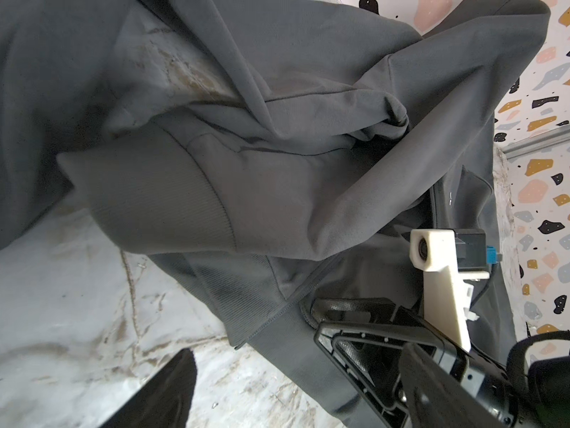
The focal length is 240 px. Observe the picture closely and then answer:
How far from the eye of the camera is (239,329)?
0.175 meters

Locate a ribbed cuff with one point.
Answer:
(159, 196)

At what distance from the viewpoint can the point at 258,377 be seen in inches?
7.43

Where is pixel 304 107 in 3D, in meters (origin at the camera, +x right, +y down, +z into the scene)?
(0.017, -0.081, 0.201)

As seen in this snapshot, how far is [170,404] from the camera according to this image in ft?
0.244

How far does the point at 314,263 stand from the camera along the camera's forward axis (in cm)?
21.2

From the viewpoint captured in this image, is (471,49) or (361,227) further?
(471,49)

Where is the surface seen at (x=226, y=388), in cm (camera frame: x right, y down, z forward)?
(-4.4, 12.2, 17.6)

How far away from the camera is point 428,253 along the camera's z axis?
179mm

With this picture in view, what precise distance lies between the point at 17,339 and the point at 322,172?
0.226 metres

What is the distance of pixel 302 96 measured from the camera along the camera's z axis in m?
0.200

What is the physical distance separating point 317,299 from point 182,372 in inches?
6.01

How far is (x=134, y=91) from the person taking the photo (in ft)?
0.596

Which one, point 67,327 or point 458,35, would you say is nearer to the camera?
point 67,327

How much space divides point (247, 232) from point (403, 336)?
0.384ft

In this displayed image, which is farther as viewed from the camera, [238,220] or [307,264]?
[307,264]

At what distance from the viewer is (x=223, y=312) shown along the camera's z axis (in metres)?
0.170

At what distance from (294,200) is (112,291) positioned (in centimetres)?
13.3
